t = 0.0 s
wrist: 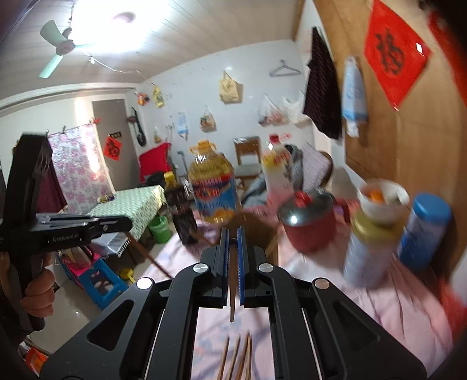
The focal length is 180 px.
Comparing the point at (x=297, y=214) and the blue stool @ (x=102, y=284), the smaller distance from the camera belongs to the point at (x=297, y=214).
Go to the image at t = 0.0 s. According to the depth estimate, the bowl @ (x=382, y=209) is 0.24 m from the camera.
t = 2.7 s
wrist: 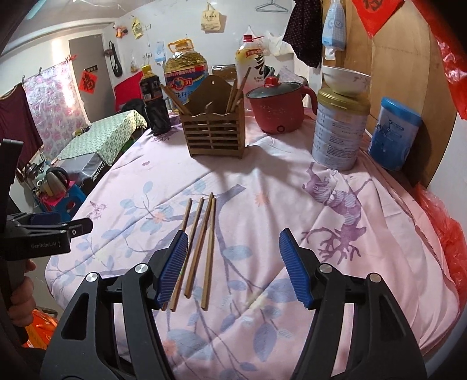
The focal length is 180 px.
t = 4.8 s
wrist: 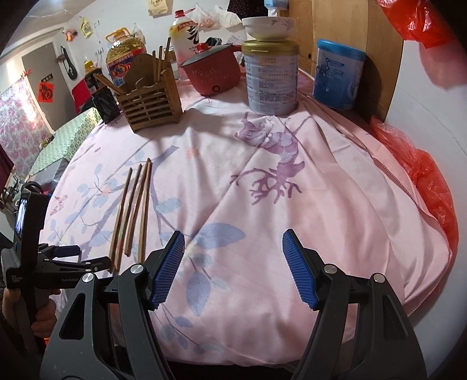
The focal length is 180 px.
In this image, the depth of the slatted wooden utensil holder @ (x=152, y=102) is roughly 0.37 m.
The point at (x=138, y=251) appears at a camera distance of 0.22 m.
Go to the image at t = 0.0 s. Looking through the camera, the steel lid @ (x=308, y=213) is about 0.43 m away.
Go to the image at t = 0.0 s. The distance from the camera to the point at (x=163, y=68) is 2.24 m.
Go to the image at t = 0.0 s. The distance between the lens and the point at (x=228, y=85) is 2.15 m.
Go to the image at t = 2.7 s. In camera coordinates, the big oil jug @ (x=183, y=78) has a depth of 0.54 m.
